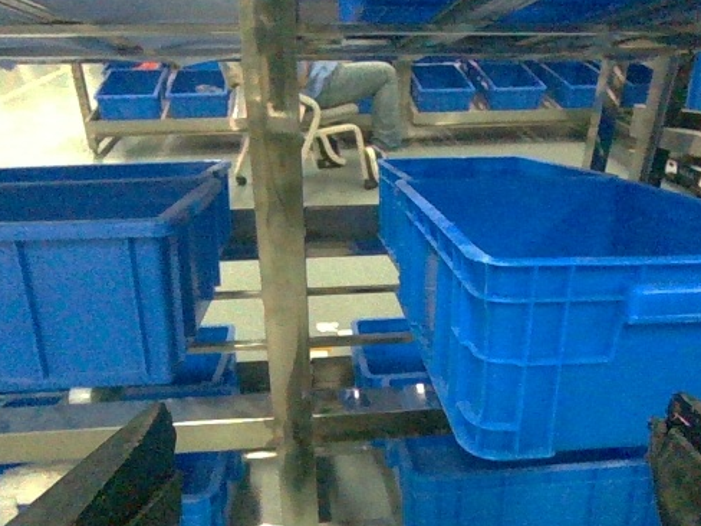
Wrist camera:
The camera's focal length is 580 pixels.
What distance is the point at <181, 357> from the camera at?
613 millimetres
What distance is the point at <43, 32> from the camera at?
614 millimetres
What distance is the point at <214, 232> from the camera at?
871 millimetres
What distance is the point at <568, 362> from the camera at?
421 millimetres
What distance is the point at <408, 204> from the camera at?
720 millimetres
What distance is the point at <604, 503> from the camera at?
833 millimetres
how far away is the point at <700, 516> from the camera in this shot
86 millimetres
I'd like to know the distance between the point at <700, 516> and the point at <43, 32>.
699 millimetres
